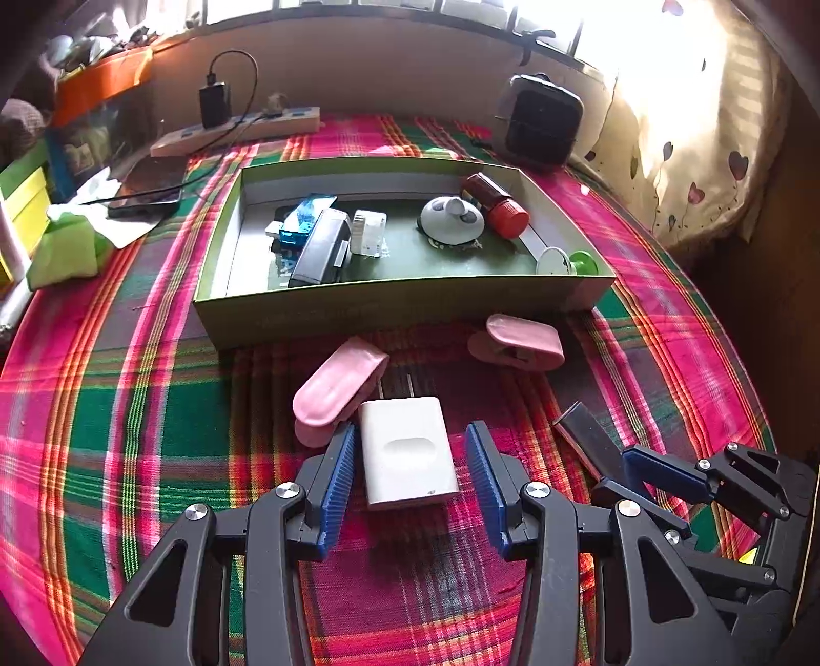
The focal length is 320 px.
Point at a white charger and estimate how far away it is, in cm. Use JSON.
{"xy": [405, 444], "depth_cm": 10.8}
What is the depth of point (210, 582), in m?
0.046
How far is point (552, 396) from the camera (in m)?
0.153
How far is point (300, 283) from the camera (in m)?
0.133
